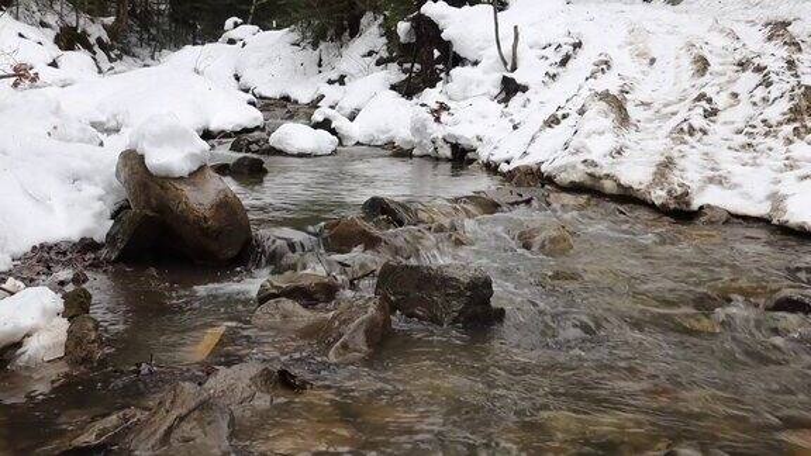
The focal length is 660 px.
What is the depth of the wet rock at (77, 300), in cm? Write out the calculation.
Opposite edges: (77, 286), (77, 316)
True size ≈ 22.6 cm
Size in pixels = 316 − 286 = 30 px
Depth = focal length × true size ÷ size in pixels = 660 × 22.6 ÷ 30 = 497.2 cm
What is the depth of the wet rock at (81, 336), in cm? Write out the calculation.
Opposite edges: (84, 314), (83, 364)
True size ≈ 33.4 cm
Size in pixels = √((84 − 83)² + (364 − 314)²) = 50 px
Depth = focal length × true size ÷ size in pixels = 660 × 33.4 ÷ 50 = 440.9 cm
